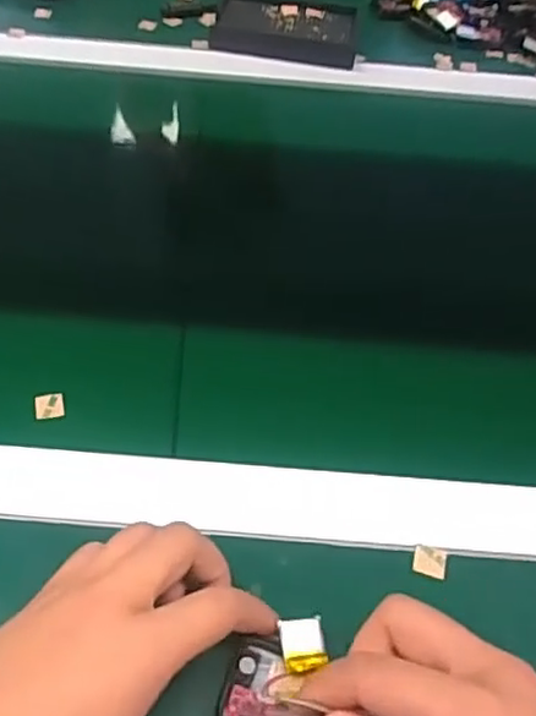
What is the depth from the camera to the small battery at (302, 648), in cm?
32.5
